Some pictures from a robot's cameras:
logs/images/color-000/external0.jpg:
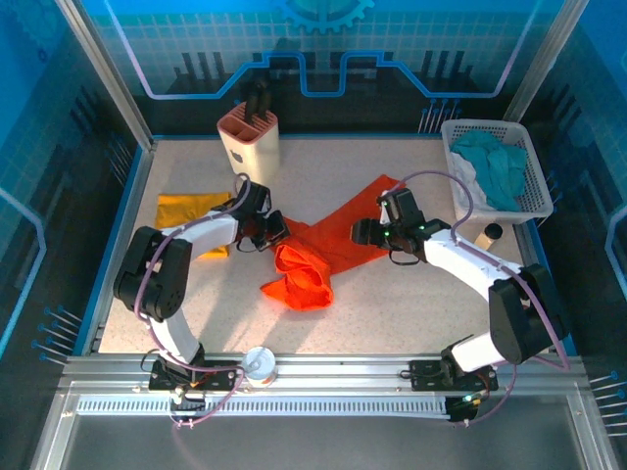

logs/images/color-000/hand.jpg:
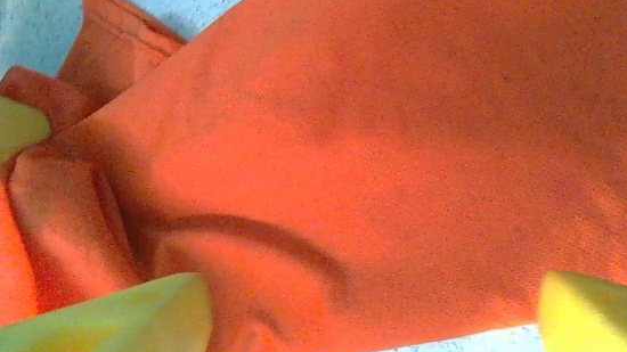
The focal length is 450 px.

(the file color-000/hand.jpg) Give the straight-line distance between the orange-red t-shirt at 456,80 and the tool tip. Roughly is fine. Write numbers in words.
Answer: eleven centimetres
